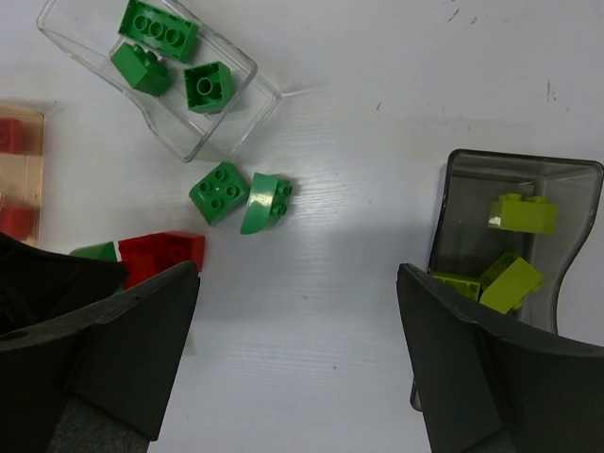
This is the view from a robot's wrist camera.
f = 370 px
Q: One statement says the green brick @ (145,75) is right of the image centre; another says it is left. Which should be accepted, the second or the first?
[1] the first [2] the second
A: [2]
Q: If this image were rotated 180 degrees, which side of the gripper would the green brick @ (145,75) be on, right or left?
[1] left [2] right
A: [2]
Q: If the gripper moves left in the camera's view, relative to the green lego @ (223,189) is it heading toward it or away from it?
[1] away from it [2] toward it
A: [2]
